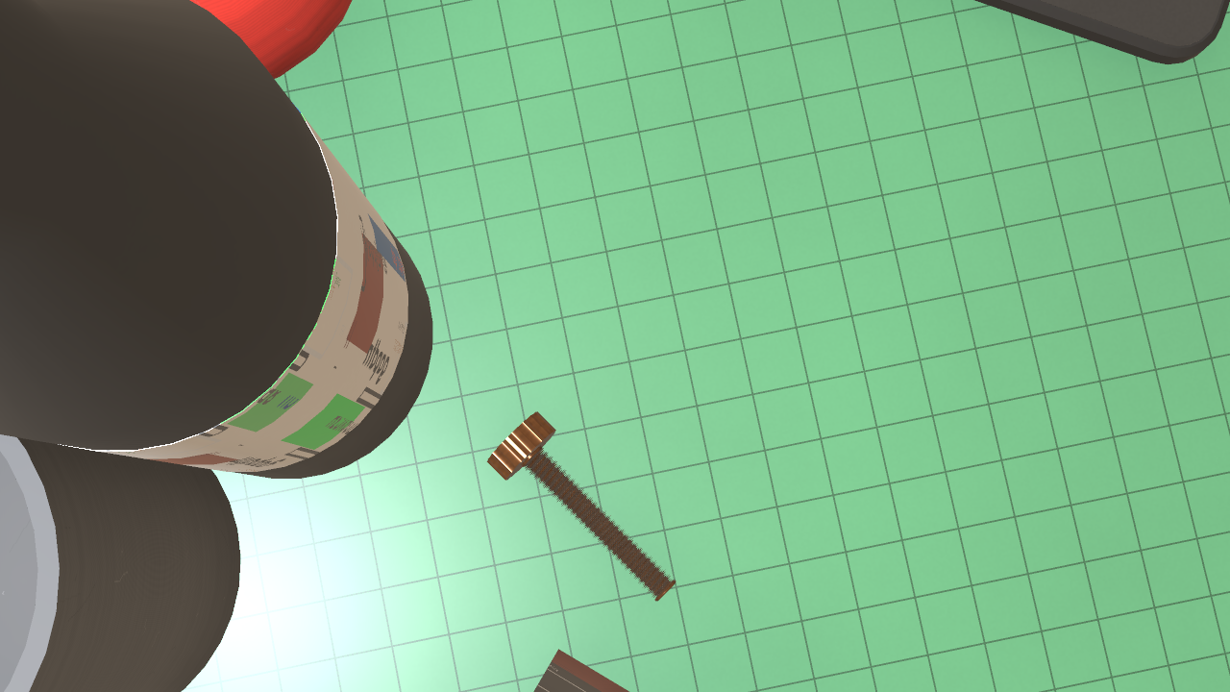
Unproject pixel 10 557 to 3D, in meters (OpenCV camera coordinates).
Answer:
(-0.123, 0.043, 0.334)

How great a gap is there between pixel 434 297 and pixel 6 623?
0.357ft

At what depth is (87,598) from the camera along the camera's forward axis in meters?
0.24

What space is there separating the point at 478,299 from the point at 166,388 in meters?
0.15

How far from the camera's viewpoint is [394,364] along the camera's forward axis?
11.76 inches

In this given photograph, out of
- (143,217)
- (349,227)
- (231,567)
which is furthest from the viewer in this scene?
(231,567)

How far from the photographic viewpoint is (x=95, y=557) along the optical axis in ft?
0.81

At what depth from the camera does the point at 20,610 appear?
1.091ft

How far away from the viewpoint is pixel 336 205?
0.23m

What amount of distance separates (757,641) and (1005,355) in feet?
0.26

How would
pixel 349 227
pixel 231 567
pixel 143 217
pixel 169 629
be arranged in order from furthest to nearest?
pixel 231 567, pixel 169 629, pixel 349 227, pixel 143 217

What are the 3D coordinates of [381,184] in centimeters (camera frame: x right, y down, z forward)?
(-4.9, -3.4, 34.6)

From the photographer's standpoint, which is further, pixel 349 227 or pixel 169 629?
pixel 169 629

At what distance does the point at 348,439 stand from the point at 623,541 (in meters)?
0.06

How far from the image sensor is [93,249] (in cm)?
17.2

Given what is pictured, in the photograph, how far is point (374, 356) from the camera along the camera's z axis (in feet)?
0.91

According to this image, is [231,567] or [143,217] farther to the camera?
[231,567]

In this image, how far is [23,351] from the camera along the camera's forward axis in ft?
0.59

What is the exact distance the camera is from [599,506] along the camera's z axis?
338 millimetres

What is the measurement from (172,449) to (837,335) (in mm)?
156

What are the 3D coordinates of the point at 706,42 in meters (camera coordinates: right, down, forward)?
(0.020, -0.065, 0.349)

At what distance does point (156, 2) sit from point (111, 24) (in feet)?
0.06
